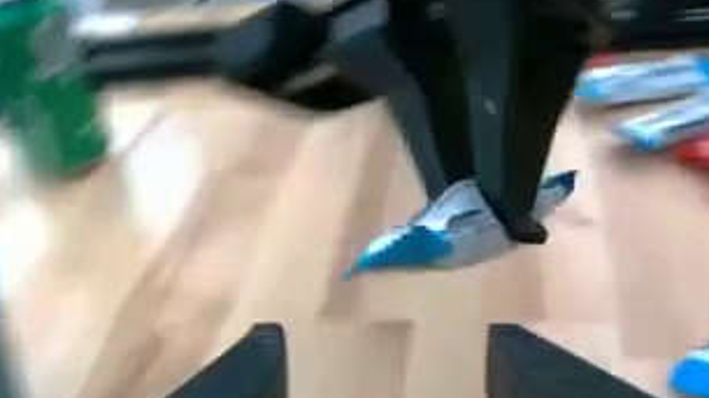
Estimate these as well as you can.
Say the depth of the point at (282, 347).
~0.096 m

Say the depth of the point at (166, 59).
~0.615 m

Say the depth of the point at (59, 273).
~0.406 m

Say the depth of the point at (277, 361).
~0.090 m

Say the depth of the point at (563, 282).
~0.348 m

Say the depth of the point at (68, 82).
~0.467 m

